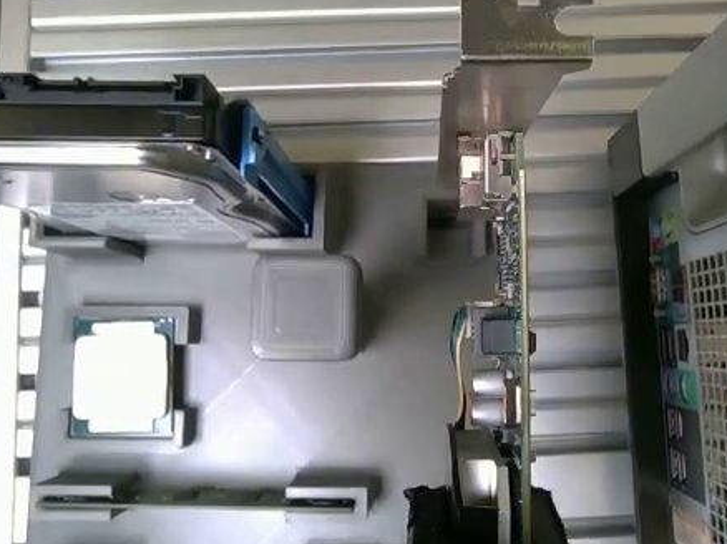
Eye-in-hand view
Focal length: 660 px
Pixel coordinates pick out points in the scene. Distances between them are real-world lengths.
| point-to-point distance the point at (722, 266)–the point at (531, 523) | 152 mm. |
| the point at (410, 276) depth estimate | 319 mm. |
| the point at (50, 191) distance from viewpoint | 215 mm. |
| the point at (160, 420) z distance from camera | 308 mm. |
